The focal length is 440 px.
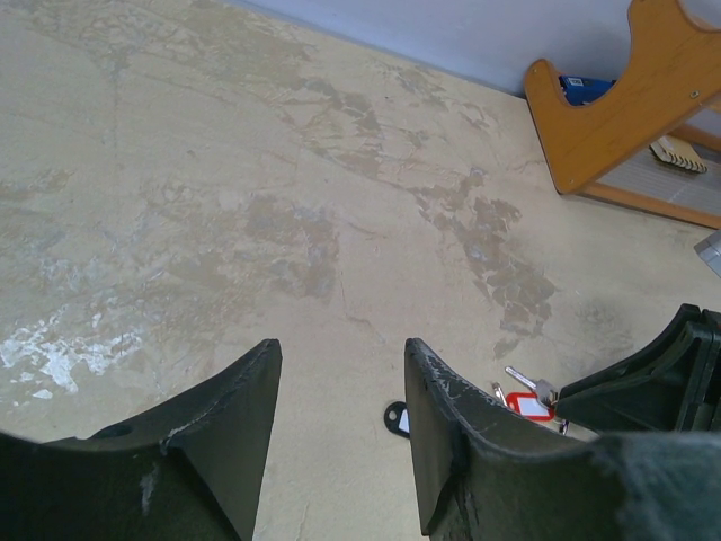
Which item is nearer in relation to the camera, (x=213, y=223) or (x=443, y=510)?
(x=443, y=510)

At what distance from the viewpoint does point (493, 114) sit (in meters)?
0.517

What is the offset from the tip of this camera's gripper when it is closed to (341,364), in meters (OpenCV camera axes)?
(-0.009, 0.038, 0.158)

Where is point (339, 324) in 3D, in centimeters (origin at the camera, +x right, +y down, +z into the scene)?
(-1.9, 3.6, 31.9)

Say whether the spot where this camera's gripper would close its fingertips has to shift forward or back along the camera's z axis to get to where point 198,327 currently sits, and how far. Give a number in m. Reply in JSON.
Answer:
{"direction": "forward", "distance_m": 0.130}

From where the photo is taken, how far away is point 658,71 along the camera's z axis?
0.406 m

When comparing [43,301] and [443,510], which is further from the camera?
[43,301]

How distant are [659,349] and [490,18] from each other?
396mm

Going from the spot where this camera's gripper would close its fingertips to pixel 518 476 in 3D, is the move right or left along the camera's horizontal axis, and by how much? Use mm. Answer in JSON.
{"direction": "right", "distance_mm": 24}

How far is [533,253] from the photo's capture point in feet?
1.443

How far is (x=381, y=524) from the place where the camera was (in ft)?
0.893

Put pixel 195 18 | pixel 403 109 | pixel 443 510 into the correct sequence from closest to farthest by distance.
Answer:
pixel 443 510
pixel 195 18
pixel 403 109

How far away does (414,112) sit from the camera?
457mm

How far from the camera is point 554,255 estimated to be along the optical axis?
45.2cm

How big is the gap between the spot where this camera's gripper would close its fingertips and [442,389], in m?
0.056

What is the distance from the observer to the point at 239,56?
0.391 m

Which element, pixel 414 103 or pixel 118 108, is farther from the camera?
pixel 414 103

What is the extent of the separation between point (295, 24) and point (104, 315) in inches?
13.51

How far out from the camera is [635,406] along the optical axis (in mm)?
310

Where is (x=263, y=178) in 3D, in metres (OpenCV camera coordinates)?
(-0.081, -0.075, 0.345)

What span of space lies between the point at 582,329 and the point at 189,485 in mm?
426

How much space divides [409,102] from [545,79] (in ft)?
0.648

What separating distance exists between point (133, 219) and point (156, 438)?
261mm

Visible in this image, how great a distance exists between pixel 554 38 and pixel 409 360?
549 mm

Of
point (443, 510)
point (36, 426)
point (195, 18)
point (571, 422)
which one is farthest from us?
point (195, 18)

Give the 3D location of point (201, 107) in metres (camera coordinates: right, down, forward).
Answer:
(-0.133, -0.134, 0.350)

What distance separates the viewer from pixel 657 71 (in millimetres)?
407
